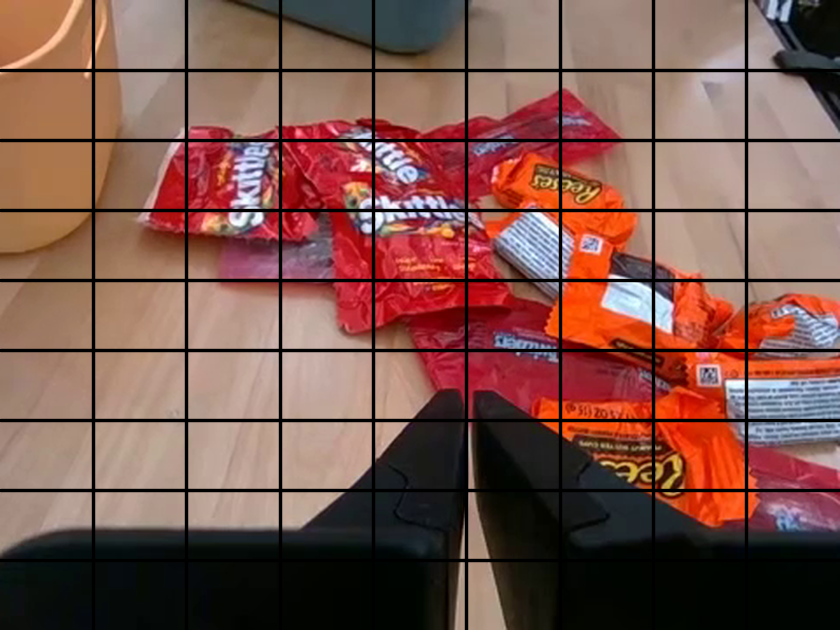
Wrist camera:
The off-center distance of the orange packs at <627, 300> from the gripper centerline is 6.8 centimeters to the right.
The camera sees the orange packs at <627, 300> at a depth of 21.7 centimeters.
